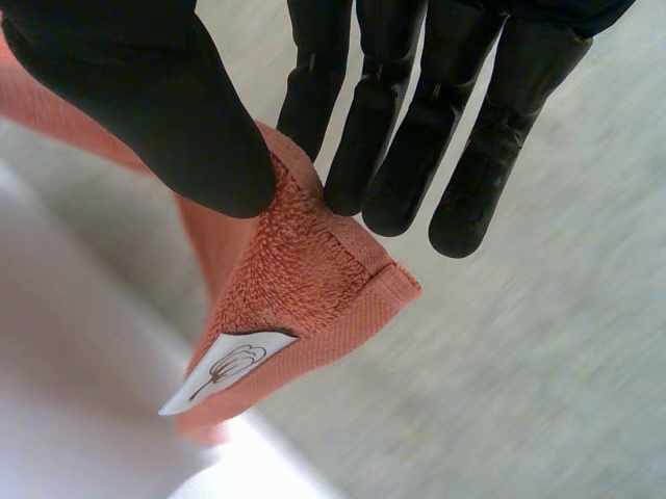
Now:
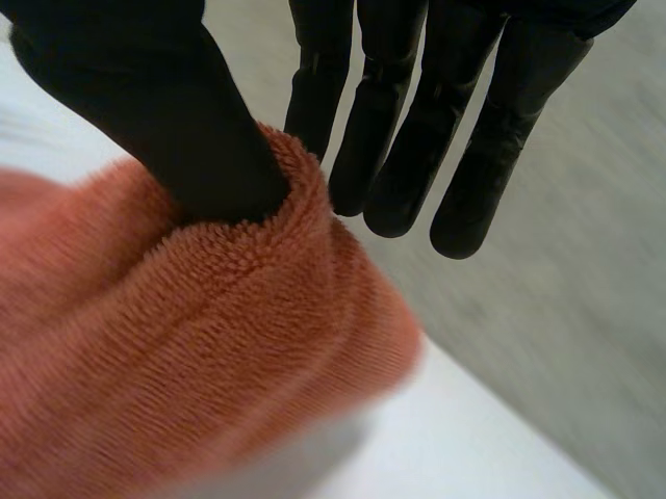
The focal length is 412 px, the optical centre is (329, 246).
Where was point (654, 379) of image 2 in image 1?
[400, 445]
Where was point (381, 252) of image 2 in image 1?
[175, 315]
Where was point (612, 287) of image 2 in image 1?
[372, 359]
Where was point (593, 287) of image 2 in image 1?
[358, 359]
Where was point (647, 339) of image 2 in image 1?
[397, 407]
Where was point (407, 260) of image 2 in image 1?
[199, 325]
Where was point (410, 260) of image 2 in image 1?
[202, 326]
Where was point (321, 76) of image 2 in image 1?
moved
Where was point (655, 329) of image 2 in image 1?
[402, 398]
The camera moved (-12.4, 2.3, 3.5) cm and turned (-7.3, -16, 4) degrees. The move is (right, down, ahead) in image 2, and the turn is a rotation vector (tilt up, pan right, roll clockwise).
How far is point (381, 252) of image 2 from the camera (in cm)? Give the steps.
Same point in image 1: (175, 315)
Lens distortion: small
Without the rotation = (175, 315) rotated by (7.3, 16, -4) degrees = (301, 265)
Disparity in x = 301 − 381 = -80 px
Pixels from centre = 301 − 329 = -28 px
Depth = (focal length × move right − pixels from centre × move ahead) ÷ disparity = (412 × (-12.4) − (-28) × 3.5) ÷ (-80) = (-5108.8 − (-98)) ÷ (-80) = -5010.8 ÷ (-80) = 62.6 cm
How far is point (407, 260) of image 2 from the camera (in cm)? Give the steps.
Same point in image 1: (199, 325)
Lens distortion: small
Without the rotation = (199, 325) rotated by (7.3, 16, -4) degrees = (323, 273)
Disparity in x = 323 − 407 = -84 px
Pixels from centre = 323 − 329 = -6 px
Depth = (focal length × move right − pixels from centre × move ahead) ÷ disparity = (412 × (-12.4) − (-6) × 3.5) ÷ (-84) = (-5108.8 − (-21)) ÷ (-84) = -5087.8 ÷ (-84) = 60.6 cm
